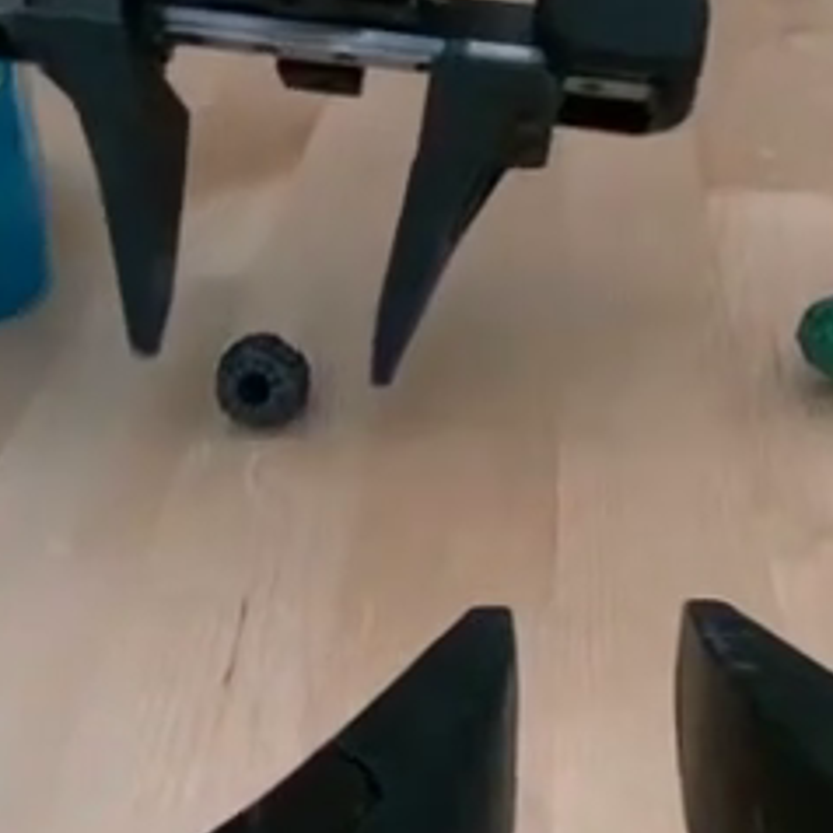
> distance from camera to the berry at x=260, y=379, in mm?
Around 278 mm
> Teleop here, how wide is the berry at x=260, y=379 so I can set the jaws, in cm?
Around 2.3 cm
